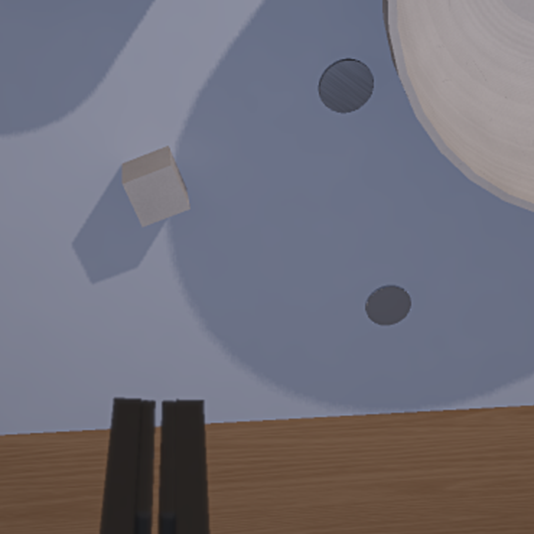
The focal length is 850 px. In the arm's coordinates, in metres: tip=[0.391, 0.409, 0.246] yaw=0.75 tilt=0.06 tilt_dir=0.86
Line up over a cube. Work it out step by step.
Cube: pixel (155, 186)
Spot straight below the gripper: (131, 30)
Offset right in the image ~ 0.011 m
Offset up in the image ~ -0.059 m
Image right, in the arm's axes = (cos(yaw), sin(yaw)) = (cos(0.75), sin(0.75)) = (0.732, 0.682)
Image up, in the arm's axes = (-sin(yaw), cos(yaw)) = (-0.682, 0.732)
Move = offset right * image right + offset up * image up = 0.011 * (0.732, 0.682) + (-0.059) * (-0.682, 0.732) = (0.048, -0.036) m
New position = tip + move = (0.391, 0.409) + (0.048, -0.036) = (0.439, 0.373) m
Distance to move = sqrt(0.048**2 + (-0.036)**2) = 0.060 m
Lined up before the move (within 0.02 m)? 0.060 >= 0.02, so no
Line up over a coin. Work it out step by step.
Coin: pixel (345, 85)
Spot straight below the gripper: (131, 30)
Offset right in the image ~ 0.091 m
Offset up in the image ~ -0.020 m
Image right, in the arm's axes = (cos(yaw), sin(yaw)) = (cos(0.75), sin(0.75)) = (0.732, 0.682)
Image up, in the arm's axes = (-sin(yaw), cos(yaw)) = (-0.682, 0.732)
Move = offset right * image right + offset up * image up = 0.091 * (0.732, 0.682) + (-0.020) * (-0.682, 0.732) = (0.080, 0.047) m
New position = tip + move = (0.391, 0.409) + (0.080, 0.047) = (0.471, 0.456) m
Distance to move = sqrt(0.080**2 + 0.047**2) = 0.093 m
Lined up before the move (within 0.02 m)? 0.093 >= 0.02, so no
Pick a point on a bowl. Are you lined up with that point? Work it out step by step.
Bowl: pixel (523, 29)
Spot straight below the gripper: (131, 30)
Offset right in the image ~ 0.161 m
Offset up in the image ~ 0.006 m
Image right, in the arm's axes = (cos(yaw), sin(yaw)) = (cos(0.75), sin(0.75)) = (0.732, 0.682)
Image up, in the arm's axes = (-sin(yaw), cos(yaw)) = (-0.682, 0.732)
Move = offset right * image right + offset up * image up = 0.161 * (0.732, 0.682) + 0.006 * (-0.682, 0.732) = (0.114, 0.114) m
New position = tip + move = (0.391, 0.409) + (0.114, 0.114) = (0.505, 0.523) m
Distance to move = sqrt(0.114**2 + 0.114**2) = 0.161 m
Lined up (within 0.02 m)? 0.161 >= 0.02, so no
